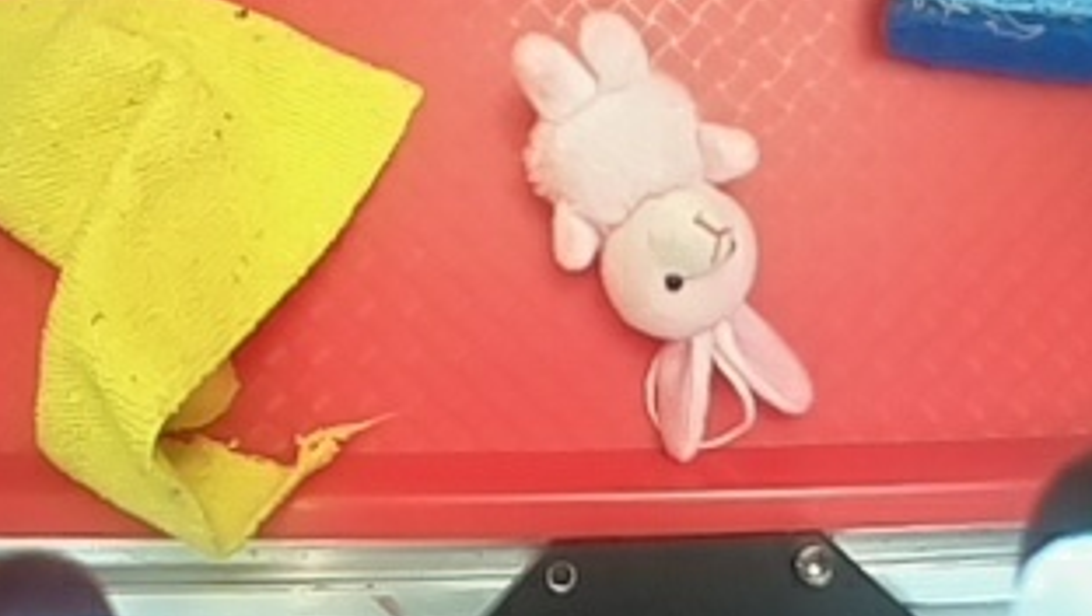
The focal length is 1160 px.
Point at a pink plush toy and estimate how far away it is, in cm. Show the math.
Position in the image: (624, 159)
Opposite edges: (561, 263), (737, 204)
Apparent size = sqrt((737 - 561)**2 + (263 - 204)**2) = 186 px
Real size ~ 4.8 cm
Depth = focal length * real size / apparent size = 1160 * 4.8 / 186 = 29.9 cm
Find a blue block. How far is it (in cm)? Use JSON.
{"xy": [967, 8], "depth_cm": 30.8}
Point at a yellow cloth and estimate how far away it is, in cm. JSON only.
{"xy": [148, 131], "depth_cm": 30.5}
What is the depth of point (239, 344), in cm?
30.3
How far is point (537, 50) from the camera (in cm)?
30.6
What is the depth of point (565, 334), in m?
0.314
